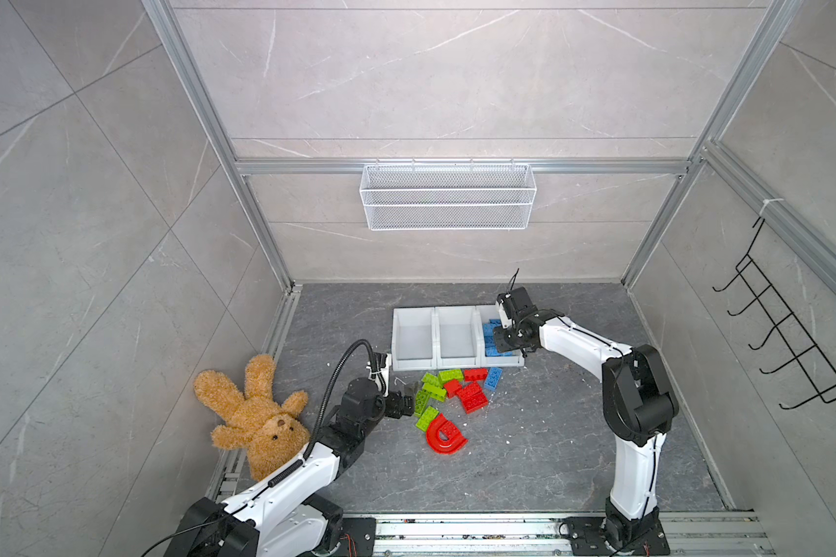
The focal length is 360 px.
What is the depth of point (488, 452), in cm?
86.6
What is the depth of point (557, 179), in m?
0.989
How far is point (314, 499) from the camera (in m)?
0.674
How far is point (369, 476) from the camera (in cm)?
83.1
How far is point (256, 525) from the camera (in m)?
0.437
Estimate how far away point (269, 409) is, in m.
0.861
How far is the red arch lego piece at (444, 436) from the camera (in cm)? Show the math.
Edge pixels: (429, 422), (458, 450)
True size ≈ 9.7 cm
Size in the image = sqrt((458 - 429)^2 + (450 - 422)^2) = 40 px
Depth = focal length * true size / size in the image = 360 * 9.7 / 40 = 87.3 cm
